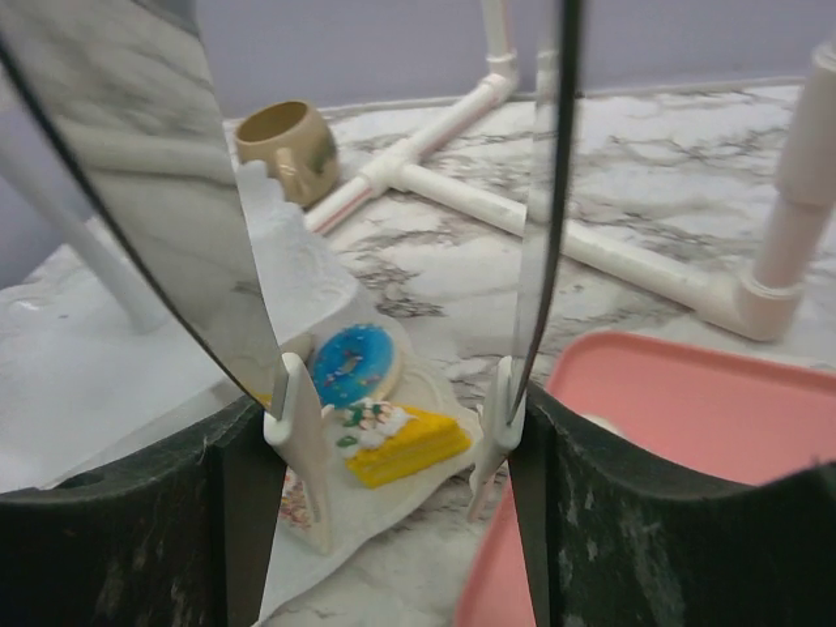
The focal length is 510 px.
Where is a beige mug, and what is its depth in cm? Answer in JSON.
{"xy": [289, 136], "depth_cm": 49.0}
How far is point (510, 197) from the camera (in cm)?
47.9
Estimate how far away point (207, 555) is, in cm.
8.8
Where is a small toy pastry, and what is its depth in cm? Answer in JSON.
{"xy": [389, 440], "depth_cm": 29.4}
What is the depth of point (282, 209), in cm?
28.4
